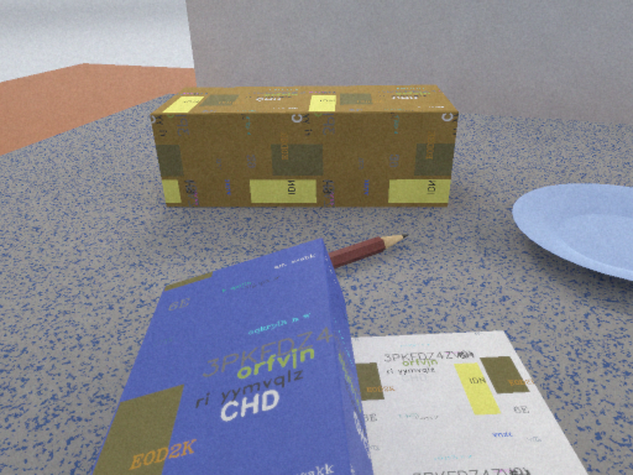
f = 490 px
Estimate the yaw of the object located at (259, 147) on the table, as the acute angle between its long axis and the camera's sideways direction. ~2°
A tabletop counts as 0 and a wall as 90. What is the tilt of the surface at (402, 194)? ~90°
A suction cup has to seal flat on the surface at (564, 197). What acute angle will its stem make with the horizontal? ~73°
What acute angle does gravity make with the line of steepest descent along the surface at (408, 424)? ~90°
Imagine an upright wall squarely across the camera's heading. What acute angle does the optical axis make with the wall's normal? ~29°
